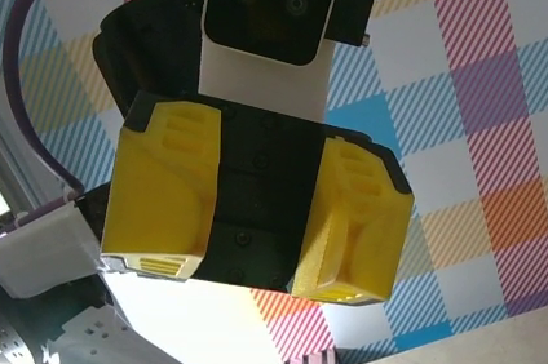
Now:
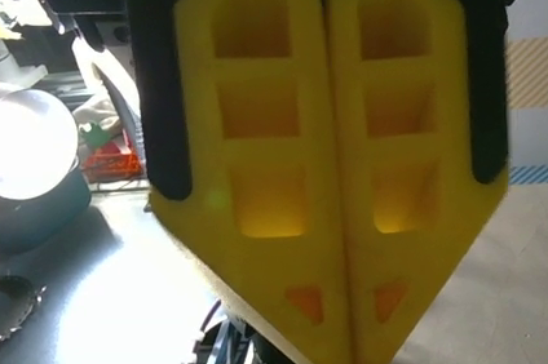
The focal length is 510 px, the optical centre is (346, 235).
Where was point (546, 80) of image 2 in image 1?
[466, 237]
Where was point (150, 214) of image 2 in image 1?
out of view
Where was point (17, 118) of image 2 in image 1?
out of view
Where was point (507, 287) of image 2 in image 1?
out of view
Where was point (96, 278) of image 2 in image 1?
out of view
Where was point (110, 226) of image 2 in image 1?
out of view
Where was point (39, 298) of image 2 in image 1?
out of view
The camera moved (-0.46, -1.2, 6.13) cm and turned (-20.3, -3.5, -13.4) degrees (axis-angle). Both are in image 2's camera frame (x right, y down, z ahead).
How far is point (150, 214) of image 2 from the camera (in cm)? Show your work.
Same point in image 1: out of view, so can't triangulate
Depth by eye ≈ 70.6 cm
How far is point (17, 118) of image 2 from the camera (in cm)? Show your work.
Same point in image 1: out of view, so can't triangulate
Depth by eye ≈ 55.9 cm
